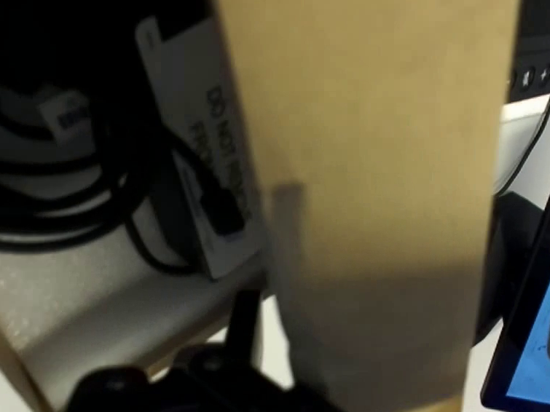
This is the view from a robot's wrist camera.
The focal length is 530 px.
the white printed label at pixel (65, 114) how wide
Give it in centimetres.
1.5 centimetres

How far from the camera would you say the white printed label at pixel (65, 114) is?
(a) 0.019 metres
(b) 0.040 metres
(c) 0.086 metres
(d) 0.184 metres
(d)

